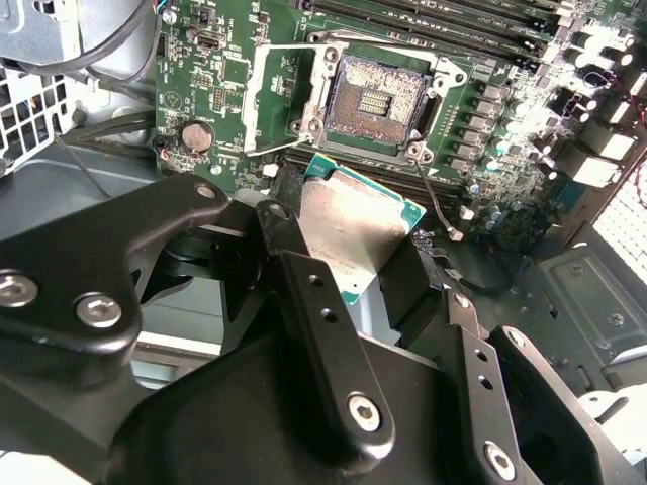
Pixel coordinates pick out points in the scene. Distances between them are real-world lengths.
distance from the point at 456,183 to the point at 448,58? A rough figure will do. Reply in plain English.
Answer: Approximately 9 cm.
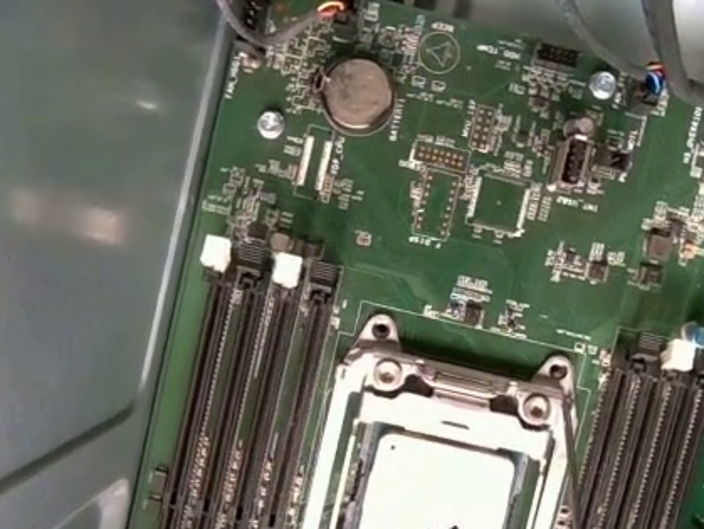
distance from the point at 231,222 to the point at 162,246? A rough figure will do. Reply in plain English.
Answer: Approximately 2 cm.
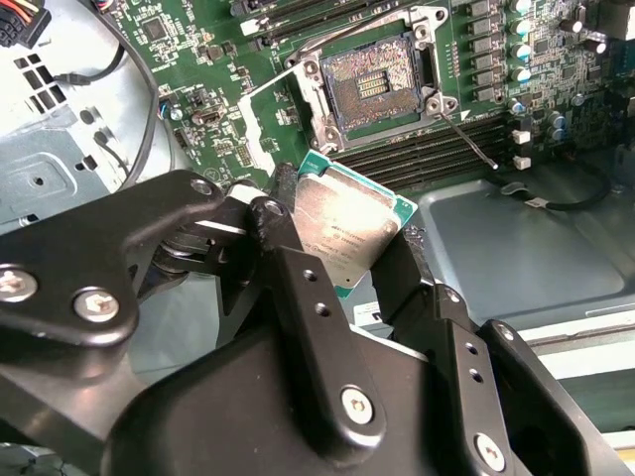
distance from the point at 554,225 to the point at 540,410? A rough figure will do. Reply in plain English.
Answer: Approximately 19 cm.
